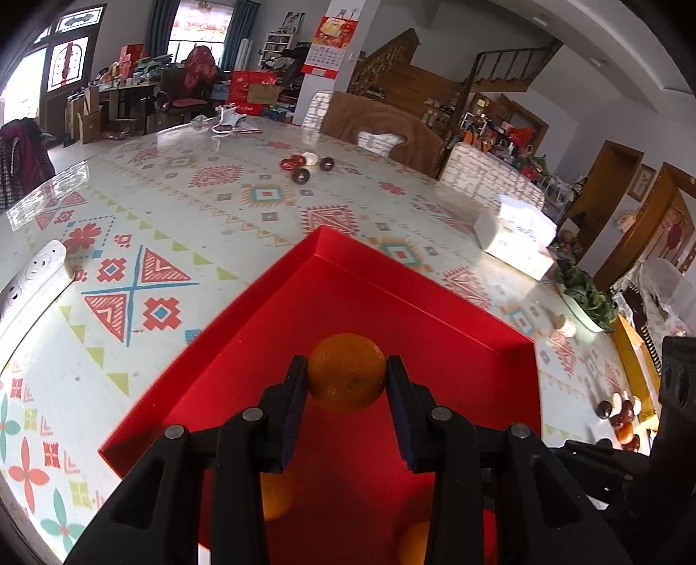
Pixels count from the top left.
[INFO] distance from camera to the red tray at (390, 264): 0.228 meters.
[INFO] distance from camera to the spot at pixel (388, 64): 2.999 meters.
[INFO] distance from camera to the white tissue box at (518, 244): 0.366 meters.
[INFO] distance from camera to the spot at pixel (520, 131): 2.135 meters.
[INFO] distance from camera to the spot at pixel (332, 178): 0.412 meters.
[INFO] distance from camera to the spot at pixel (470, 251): 0.381 meters.
